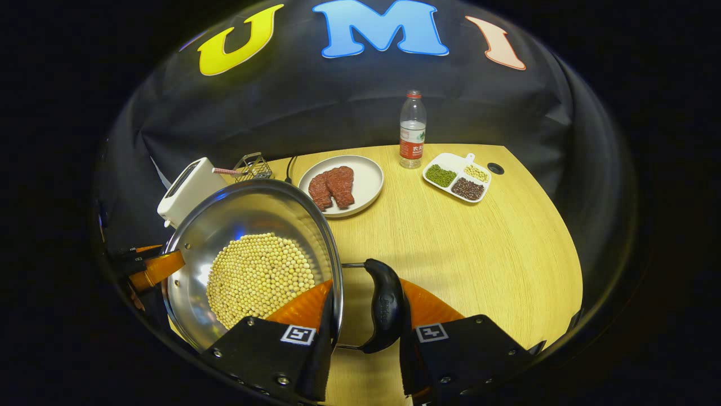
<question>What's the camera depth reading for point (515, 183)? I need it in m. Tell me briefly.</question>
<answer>Looks like 0.366m.</answer>
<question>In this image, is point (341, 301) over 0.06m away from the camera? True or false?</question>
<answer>True</answer>
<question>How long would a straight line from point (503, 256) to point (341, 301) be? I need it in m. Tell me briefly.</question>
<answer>~0.323m</answer>
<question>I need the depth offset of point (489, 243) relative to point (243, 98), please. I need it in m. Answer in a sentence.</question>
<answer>I'd say -0.087m.</answer>
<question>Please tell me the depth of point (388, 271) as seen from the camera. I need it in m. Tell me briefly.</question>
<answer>Depth: 0.118m.</answer>
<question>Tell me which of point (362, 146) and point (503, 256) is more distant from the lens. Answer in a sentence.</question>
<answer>That would be point (362, 146).</answer>
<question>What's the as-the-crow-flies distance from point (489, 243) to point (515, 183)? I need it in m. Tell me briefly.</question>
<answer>Around 0.259m.</answer>
